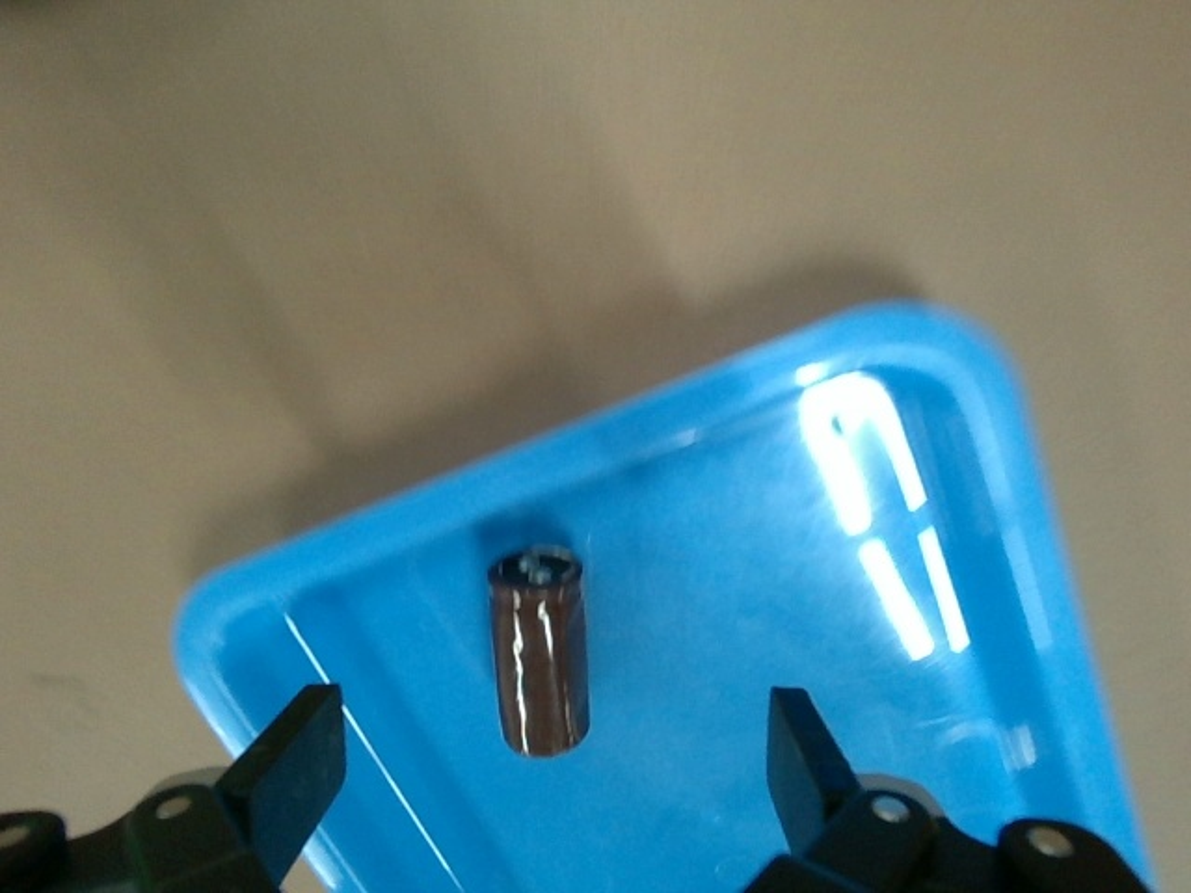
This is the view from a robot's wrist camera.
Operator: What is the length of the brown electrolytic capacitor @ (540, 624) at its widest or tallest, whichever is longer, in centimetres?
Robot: about 6 centimetres
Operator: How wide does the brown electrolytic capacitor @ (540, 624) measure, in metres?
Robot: about 0.03 metres
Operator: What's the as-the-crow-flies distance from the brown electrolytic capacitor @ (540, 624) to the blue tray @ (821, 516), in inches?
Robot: about 4 inches
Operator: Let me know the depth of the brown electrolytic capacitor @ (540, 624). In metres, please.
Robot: about 0.20 metres
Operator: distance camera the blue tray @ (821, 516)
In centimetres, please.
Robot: about 22 centimetres
